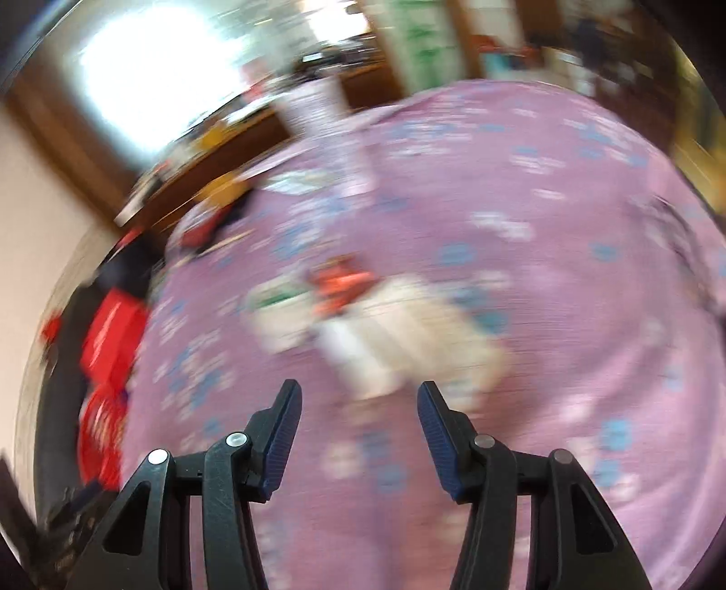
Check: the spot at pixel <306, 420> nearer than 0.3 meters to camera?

Yep.

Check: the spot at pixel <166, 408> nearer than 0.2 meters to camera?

Nope.

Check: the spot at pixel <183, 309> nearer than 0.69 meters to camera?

Yep.

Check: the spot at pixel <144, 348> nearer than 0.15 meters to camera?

Nope.

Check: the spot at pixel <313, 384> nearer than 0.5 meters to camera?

Yep.

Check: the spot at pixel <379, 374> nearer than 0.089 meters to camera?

Nope.

